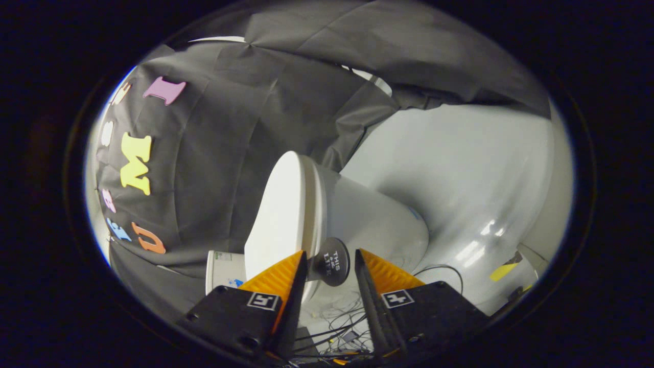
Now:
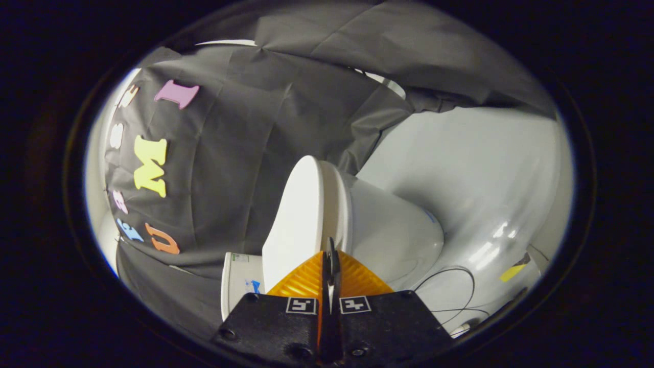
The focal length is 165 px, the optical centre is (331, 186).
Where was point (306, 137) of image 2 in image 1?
[290, 133]
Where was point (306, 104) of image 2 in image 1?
[290, 100]
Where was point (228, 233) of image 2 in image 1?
[212, 232]
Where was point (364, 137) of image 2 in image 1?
[348, 134]
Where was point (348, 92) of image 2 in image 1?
[334, 89]
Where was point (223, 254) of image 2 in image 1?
[206, 253]
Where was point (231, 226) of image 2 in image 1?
[214, 224]
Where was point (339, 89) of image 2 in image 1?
[325, 85]
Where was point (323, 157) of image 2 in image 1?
[306, 153]
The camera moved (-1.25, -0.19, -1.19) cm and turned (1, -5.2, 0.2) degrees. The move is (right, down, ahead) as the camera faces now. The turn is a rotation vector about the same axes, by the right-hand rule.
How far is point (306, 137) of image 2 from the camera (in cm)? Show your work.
Same point in image 1: (290, 133)
Lens distortion: too large to triangulate
Depth by eye ≈ 88.6 cm
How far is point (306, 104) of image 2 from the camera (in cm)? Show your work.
Same point in image 1: (290, 100)
Lens distortion: too large to triangulate
Depth by eye ≈ 76.9 cm
